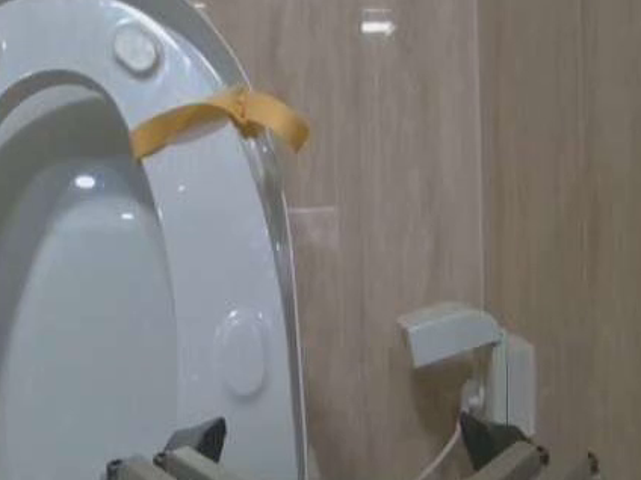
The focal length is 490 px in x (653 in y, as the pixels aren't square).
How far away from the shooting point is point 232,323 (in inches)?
12.74

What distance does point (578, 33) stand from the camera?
1.542ft

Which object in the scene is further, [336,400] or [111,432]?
[336,400]

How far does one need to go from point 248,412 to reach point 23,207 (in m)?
0.227

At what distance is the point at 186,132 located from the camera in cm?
35.1

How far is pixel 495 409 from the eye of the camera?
1.798ft

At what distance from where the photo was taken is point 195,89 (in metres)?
0.356

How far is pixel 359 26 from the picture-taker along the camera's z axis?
0.701 m

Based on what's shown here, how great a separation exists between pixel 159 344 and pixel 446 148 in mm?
465

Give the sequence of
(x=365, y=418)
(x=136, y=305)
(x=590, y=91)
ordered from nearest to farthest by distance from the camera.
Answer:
(x=136, y=305) < (x=590, y=91) < (x=365, y=418)

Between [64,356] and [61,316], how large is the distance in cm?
2.4

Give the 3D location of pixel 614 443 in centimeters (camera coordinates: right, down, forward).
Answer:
(25.6, 13.3, 41.0)

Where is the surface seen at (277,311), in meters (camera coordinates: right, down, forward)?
(-0.029, 0.037, 0.328)

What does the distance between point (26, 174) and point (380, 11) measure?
19.31 inches

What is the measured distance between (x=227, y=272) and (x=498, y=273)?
1.415ft

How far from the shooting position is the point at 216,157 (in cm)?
34.8

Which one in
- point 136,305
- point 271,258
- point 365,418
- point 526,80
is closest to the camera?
point 271,258

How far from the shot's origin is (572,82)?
1.573ft

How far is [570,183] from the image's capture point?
0.479m

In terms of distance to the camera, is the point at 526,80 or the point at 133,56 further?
the point at 526,80

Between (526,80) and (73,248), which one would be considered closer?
(73,248)

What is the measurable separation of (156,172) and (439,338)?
343 millimetres

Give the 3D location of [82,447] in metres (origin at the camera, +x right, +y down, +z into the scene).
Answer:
(-0.186, 0.122, 0.374)
